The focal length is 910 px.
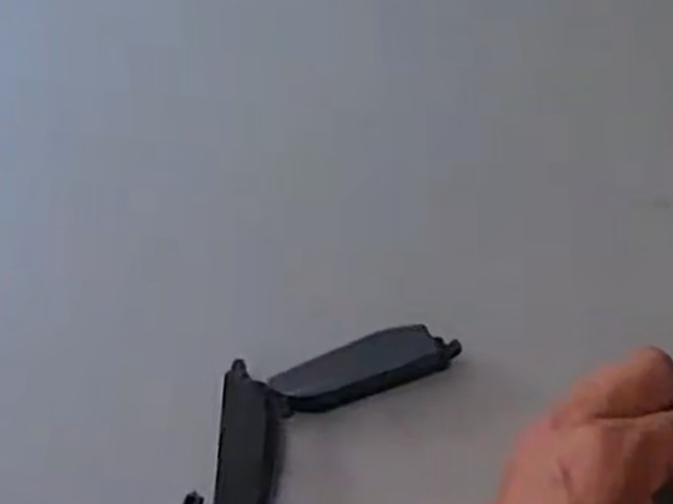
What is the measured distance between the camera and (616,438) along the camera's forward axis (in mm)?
282

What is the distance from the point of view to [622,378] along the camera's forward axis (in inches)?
11.99

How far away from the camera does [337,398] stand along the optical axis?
369 millimetres

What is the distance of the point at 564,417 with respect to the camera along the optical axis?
0.987 feet

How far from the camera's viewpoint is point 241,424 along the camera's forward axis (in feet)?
1.184

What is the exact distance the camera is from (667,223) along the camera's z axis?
0.397 m

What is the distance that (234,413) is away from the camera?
14.20 inches

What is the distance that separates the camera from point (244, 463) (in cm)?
35.8

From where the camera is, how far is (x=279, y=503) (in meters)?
0.359
